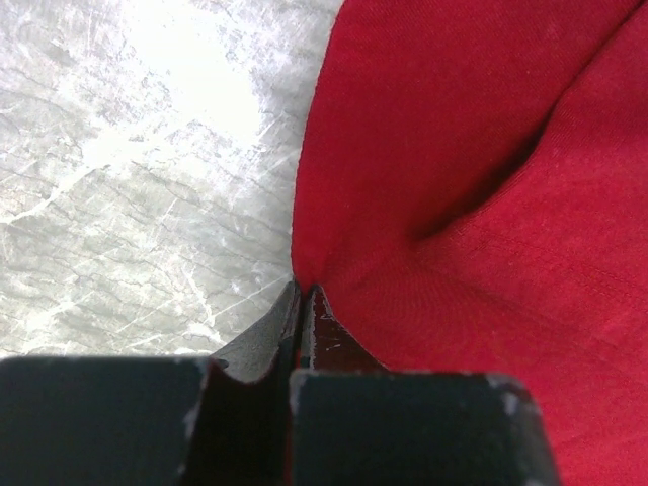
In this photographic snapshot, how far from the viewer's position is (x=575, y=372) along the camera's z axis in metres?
0.17

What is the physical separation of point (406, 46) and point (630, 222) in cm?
9.5

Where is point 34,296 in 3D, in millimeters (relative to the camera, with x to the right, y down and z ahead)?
(-115, 20, 157)

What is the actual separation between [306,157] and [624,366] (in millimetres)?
156

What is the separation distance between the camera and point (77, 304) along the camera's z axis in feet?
0.52

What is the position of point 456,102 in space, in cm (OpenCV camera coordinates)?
(3.9, -4.1, 11.4)

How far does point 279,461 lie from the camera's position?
0.07 metres

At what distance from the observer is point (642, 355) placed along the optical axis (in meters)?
0.16

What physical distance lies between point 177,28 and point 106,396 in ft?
0.35

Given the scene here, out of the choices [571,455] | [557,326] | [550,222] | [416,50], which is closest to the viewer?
[416,50]

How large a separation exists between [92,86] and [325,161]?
72 mm

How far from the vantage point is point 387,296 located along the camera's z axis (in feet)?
0.49

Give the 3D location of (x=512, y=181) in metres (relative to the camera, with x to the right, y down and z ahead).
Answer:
(0.059, -0.020, 0.122)

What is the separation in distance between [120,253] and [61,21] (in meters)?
0.07

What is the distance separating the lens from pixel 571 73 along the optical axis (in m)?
0.11

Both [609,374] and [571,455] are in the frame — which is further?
[571,455]

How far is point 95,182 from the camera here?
131 mm

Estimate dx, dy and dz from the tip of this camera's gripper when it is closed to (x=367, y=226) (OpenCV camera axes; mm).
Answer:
(21, -24, -15)

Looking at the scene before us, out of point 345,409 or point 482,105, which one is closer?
point 345,409

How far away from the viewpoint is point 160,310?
0.523ft

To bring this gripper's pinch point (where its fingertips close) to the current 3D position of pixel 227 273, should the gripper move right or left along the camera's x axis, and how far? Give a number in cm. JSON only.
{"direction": "left", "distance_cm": 3.0}

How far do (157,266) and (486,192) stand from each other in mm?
119

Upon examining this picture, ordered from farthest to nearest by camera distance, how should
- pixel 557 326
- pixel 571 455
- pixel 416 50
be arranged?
1. pixel 571 455
2. pixel 557 326
3. pixel 416 50

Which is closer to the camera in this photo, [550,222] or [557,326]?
[550,222]

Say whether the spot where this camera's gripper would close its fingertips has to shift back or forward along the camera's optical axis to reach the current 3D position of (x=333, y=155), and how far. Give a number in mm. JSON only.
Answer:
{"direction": "back", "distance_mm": 27}

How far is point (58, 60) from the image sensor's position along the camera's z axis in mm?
112

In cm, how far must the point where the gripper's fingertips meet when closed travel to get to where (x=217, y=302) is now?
3.7
